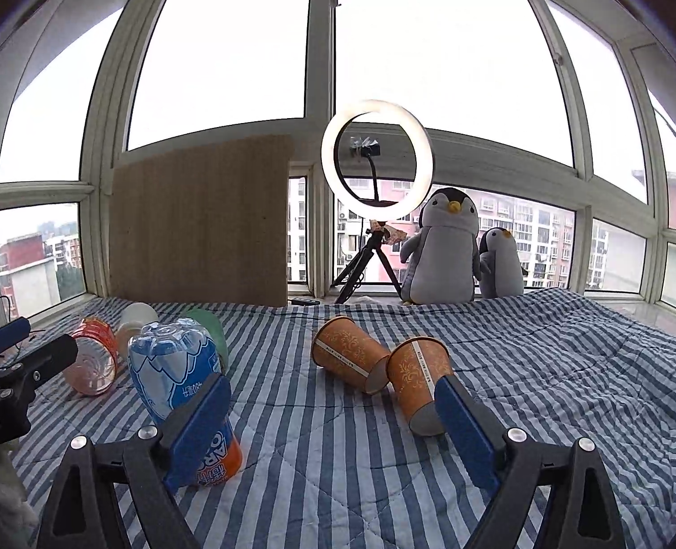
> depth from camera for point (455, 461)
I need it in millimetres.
180
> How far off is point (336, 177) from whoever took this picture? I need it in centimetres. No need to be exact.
58
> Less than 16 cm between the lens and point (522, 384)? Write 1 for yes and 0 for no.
0
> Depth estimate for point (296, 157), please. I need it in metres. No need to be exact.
0.61
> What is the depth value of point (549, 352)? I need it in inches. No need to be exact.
13
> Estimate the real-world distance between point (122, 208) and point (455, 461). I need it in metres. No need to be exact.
0.88
